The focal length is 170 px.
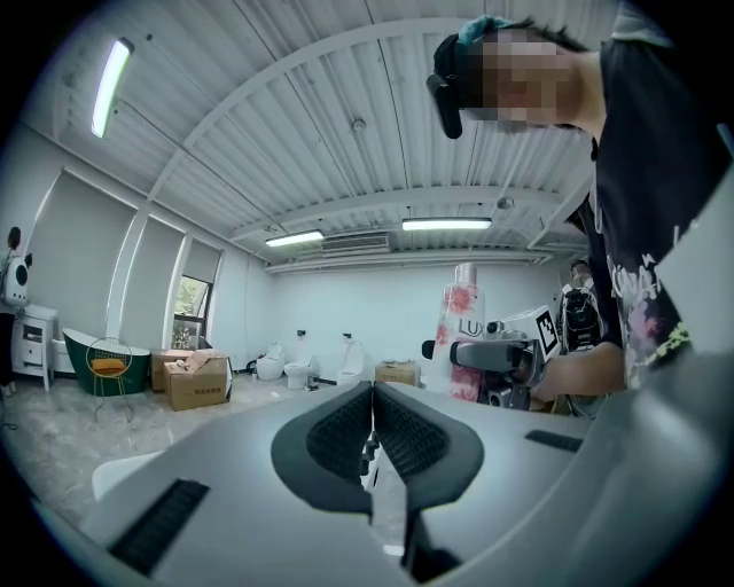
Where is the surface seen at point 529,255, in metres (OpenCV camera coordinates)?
(2.890, -0.699, 2.430)

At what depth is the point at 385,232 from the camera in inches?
109.44

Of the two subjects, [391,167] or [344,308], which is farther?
[344,308]

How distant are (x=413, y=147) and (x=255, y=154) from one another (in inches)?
65.38

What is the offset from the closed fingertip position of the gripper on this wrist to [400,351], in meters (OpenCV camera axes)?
(0.588, 1.021, 2.997)

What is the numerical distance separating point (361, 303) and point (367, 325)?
1.490ft

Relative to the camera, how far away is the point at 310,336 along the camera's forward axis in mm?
3594

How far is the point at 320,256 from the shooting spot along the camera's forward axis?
11.683ft

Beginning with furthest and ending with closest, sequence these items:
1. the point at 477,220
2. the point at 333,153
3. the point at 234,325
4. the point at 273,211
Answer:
the point at 234,325, the point at 273,211, the point at 477,220, the point at 333,153

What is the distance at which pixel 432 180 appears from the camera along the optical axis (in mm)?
1781

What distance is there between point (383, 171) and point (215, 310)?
367.4 centimetres

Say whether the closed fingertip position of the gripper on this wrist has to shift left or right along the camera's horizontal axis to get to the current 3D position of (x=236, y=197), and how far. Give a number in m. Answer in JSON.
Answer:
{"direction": "left", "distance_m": 1.929}

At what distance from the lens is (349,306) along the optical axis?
352.4cm

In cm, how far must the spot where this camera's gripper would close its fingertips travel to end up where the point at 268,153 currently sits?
226.8

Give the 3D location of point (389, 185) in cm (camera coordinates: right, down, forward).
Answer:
(25.1, -132.7, 190.6)

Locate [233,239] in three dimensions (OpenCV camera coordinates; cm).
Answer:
(-258.9, -105.1, 275.1)

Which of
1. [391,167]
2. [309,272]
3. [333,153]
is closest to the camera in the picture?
[333,153]

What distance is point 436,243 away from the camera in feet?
10.443

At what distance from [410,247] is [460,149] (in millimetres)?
2157

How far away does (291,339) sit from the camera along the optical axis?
3.687 metres

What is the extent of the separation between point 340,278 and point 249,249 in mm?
2073

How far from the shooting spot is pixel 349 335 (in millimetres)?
3378

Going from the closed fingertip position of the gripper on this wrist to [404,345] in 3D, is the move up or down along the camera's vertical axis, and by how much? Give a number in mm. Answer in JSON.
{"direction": "down", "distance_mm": 915}

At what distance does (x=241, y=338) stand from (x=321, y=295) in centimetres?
200.8

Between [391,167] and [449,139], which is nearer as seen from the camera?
[449,139]

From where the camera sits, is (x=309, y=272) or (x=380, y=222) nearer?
(x=380, y=222)

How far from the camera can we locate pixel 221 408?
152.1 cm
